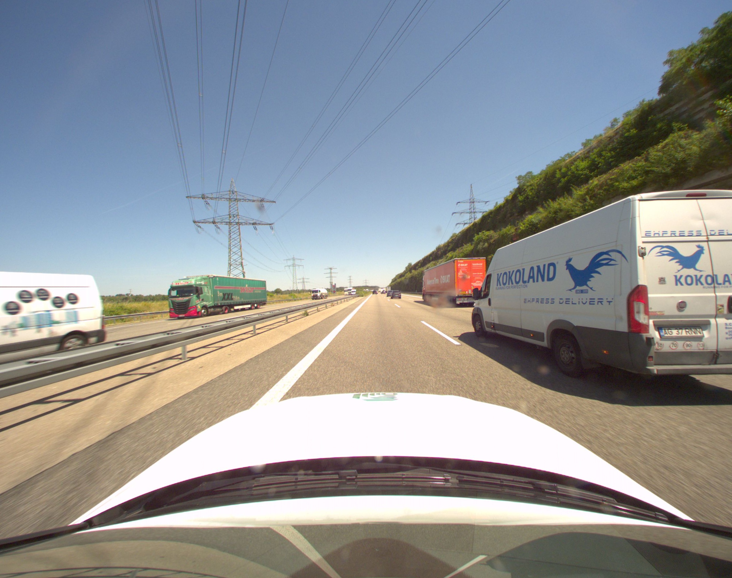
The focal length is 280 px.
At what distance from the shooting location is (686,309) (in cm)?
283

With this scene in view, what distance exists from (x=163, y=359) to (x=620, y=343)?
918 centimetres

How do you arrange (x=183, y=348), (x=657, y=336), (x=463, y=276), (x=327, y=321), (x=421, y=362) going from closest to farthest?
(x=657, y=336), (x=421, y=362), (x=183, y=348), (x=327, y=321), (x=463, y=276)

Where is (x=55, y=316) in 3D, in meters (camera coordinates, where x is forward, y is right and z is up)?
(7.64, -8.38, -0.73)

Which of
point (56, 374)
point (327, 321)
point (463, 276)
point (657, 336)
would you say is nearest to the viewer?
point (657, 336)

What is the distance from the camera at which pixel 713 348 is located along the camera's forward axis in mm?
2606

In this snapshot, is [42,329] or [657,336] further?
[42,329]

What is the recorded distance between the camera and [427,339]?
8.59 meters

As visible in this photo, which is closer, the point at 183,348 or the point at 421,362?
the point at 421,362

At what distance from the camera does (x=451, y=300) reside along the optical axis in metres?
24.1

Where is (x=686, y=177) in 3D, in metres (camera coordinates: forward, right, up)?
(2.99, 3.55, 1.22)

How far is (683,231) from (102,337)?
13.3 m

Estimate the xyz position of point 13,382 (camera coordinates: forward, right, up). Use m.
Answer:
(3.38, -4.18, -1.09)

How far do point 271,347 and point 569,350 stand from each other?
6.84 meters

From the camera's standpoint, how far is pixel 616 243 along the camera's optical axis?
3.72 m

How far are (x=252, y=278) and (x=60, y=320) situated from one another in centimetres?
2988

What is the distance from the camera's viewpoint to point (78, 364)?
159 inches

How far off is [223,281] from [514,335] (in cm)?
3006

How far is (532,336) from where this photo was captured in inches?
224

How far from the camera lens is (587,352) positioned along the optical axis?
419 centimetres

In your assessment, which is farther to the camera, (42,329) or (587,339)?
(42,329)

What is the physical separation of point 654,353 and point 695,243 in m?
1.25

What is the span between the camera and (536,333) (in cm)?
553
